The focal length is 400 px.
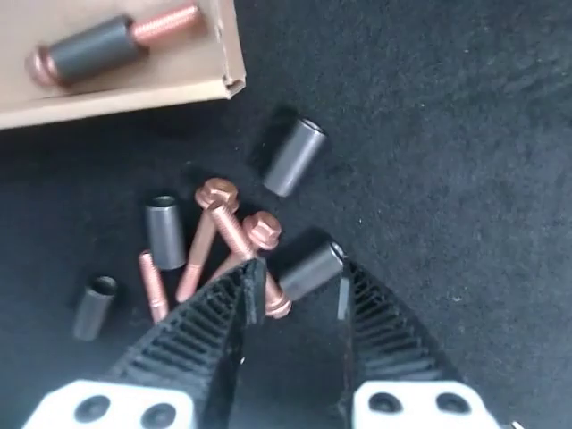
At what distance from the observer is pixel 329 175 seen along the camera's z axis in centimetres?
20.0

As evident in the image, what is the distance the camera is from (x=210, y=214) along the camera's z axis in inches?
7.87

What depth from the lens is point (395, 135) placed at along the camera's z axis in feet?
0.624

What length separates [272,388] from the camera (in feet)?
0.831

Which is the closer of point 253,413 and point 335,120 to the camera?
point 335,120

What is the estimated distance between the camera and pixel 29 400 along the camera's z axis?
271mm

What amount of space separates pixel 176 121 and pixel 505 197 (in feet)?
0.539

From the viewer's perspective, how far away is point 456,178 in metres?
0.195

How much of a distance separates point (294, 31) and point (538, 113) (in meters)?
0.115

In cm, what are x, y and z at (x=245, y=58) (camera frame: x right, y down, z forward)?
(-2.3, -7.1, 18.4)

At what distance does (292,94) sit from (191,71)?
0.047 meters

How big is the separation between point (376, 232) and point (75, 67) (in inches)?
6.27

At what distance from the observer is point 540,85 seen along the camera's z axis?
17.7 centimetres

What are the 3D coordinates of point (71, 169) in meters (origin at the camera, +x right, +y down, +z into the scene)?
(-0.117, -0.024, 0.209)

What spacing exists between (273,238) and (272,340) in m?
0.074

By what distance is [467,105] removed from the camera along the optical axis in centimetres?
18.3

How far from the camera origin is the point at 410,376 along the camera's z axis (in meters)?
0.085

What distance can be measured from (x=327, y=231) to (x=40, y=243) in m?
0.160

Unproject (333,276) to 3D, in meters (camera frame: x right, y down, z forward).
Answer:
(0.020, 0.034, 0.221)

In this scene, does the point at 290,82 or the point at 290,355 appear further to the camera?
the point at 290,355

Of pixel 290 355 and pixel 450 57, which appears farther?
pixel 290 355
